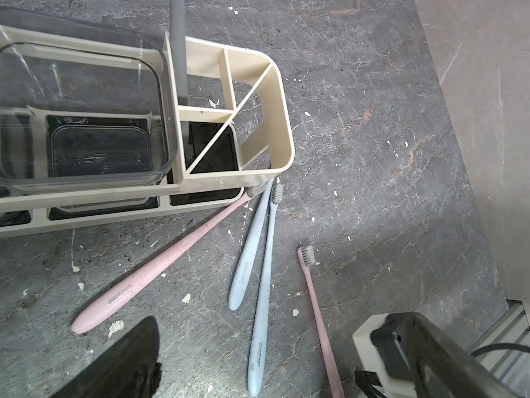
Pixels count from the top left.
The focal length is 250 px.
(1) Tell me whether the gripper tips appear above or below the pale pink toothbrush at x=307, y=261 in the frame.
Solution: Below
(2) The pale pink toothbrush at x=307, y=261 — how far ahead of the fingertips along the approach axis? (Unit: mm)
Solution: About 160mm
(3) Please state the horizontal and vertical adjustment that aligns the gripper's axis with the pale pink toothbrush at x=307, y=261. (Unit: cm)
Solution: 2.8cm right, then 11.0cm down
